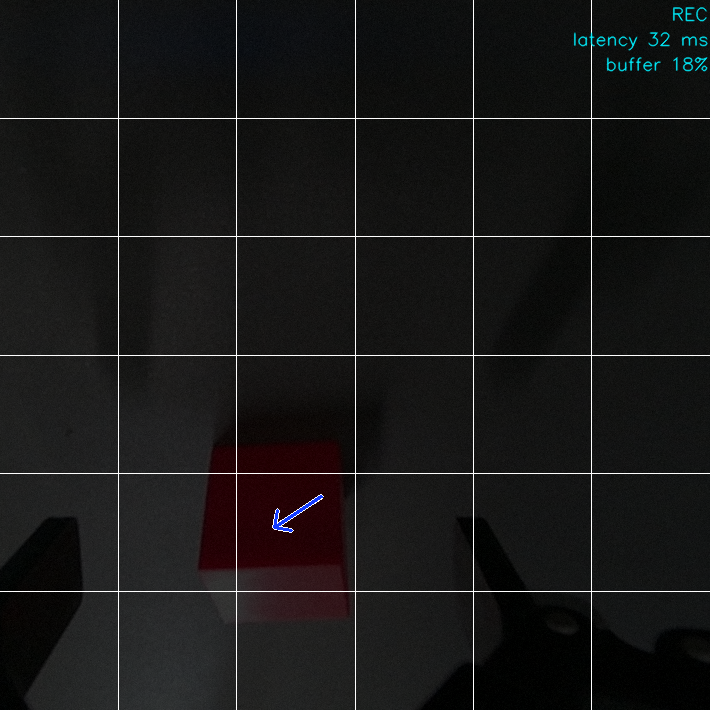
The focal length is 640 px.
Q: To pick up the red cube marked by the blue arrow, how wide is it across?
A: About 3.4 cm across.
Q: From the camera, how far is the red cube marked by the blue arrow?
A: Maybe 15.2 cm.
